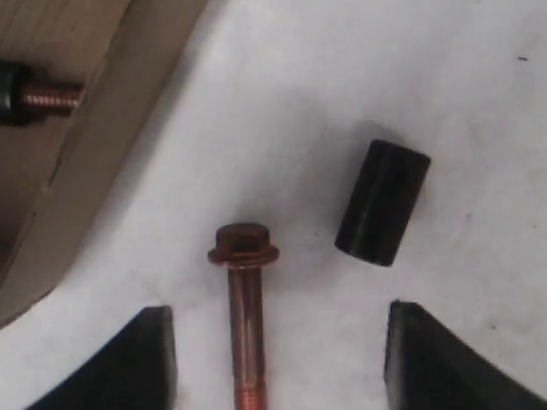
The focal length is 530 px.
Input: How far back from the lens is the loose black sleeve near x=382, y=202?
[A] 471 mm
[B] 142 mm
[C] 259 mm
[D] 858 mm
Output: [B] 142 mm
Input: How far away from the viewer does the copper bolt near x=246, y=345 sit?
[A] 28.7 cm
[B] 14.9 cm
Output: [B] 14.9 cm
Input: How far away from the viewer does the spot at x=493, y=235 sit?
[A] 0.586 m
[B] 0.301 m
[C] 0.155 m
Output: [C] 0.155 m
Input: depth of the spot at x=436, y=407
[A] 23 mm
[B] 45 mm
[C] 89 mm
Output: [C] 89 mm
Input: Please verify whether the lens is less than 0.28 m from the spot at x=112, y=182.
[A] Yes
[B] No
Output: [A] Yes
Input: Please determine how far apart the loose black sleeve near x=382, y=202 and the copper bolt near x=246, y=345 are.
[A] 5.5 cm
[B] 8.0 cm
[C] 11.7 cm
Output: [A] 5.5 cm
